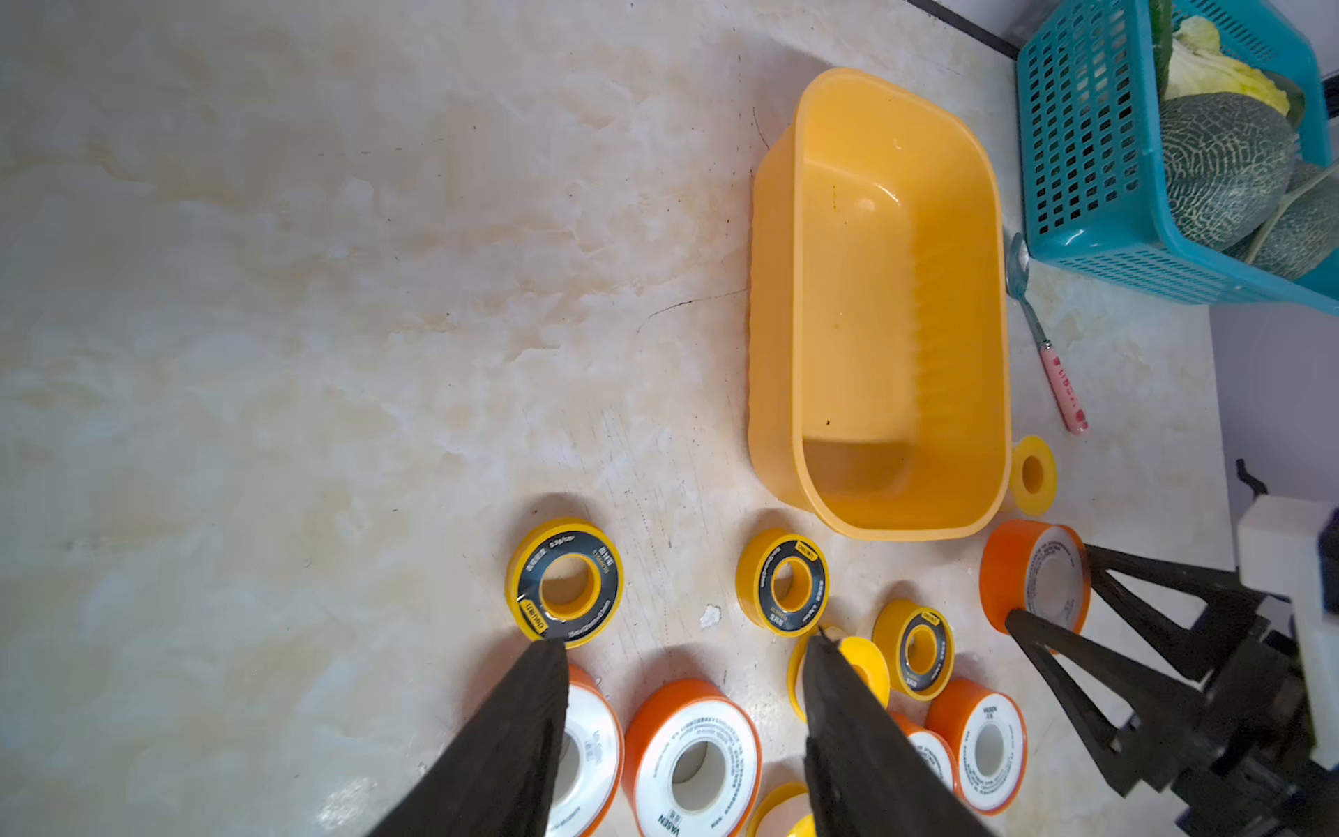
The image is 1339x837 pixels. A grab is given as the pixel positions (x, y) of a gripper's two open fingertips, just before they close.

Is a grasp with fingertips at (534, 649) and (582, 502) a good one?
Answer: Yes

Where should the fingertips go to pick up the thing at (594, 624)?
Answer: [[497, 635], [621, 523]]

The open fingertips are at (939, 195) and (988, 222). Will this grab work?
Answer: No

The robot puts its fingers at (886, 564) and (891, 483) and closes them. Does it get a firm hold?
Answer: Yes

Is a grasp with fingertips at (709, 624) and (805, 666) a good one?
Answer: No

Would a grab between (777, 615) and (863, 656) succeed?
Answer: No

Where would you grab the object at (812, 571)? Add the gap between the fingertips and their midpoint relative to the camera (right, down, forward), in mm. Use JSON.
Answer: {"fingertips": [[720, 554], [832, 601]], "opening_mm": 85, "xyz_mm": [63, 96, 279]}

